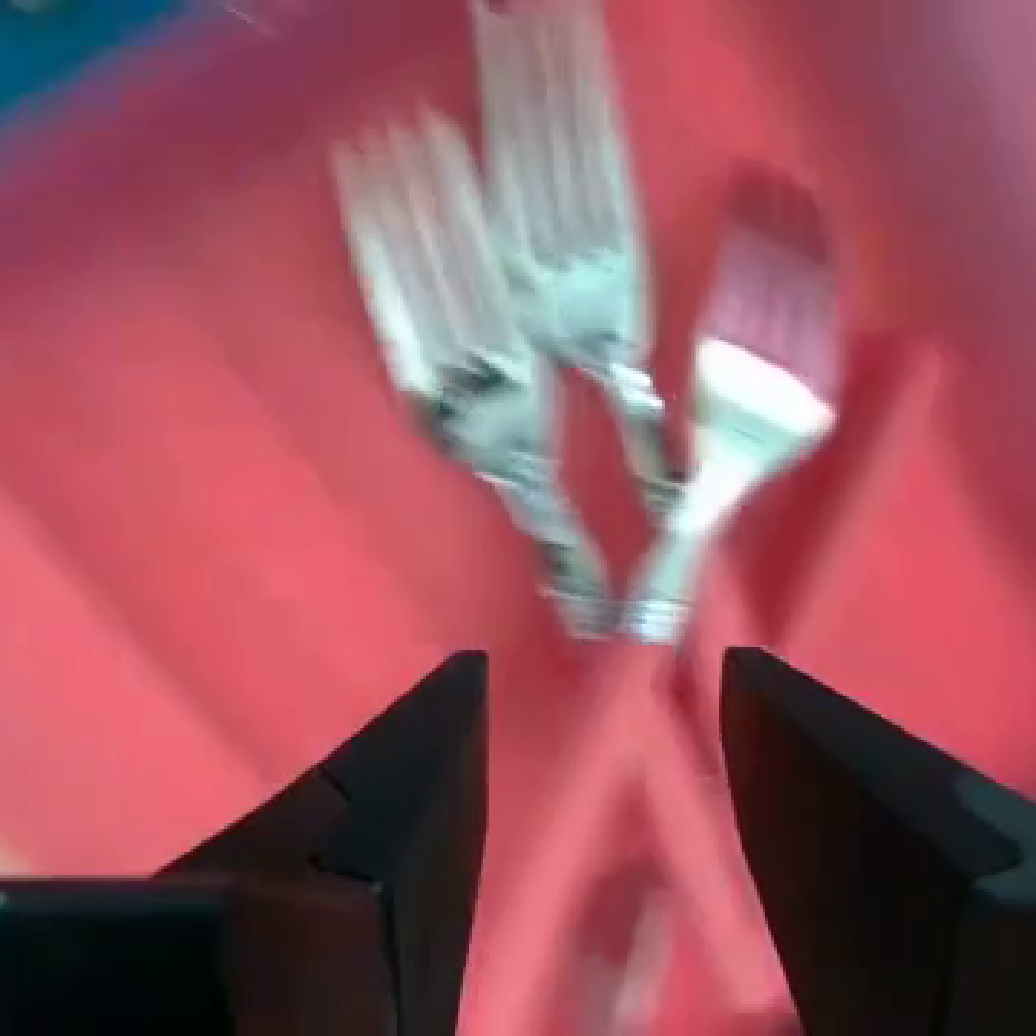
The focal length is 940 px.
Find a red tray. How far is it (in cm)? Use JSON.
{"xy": [58, 484], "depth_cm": 16.9}
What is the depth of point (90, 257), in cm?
16.3
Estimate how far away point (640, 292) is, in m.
0.184
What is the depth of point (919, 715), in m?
0.227
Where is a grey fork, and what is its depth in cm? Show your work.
Location: (461, 361)
Edges: (382, 131), (548, 594)
Apparent size = √((548 − 382)² + (594 − 131)²) = 492 px
True size ≈ 9.6 cm
Depth = focal length × true size / apparent size = 940 × 9.6 / 492 = 18.3 cm
